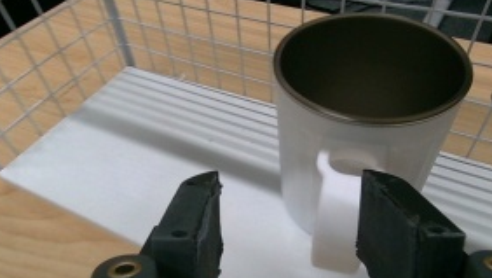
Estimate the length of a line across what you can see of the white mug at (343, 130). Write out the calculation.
True size ~ 12.3 cm
Endpoints: (299, 225), (397, 15)
Size in pixels = sqrt((397 - 299)**2 + (225 - 15)**2) = 232 px
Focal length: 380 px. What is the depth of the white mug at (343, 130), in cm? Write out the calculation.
Depth = focal length * true size / size in pixels = 380 * 12.3 / 232 = 20.1 cm
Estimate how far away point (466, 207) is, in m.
0.235
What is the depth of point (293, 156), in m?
0.181
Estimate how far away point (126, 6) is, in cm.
49.1
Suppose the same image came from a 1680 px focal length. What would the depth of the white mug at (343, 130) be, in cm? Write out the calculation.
Depth = focal length * true size / size in pixels = 1680 * 12.3 / 232 = 89.1 cm
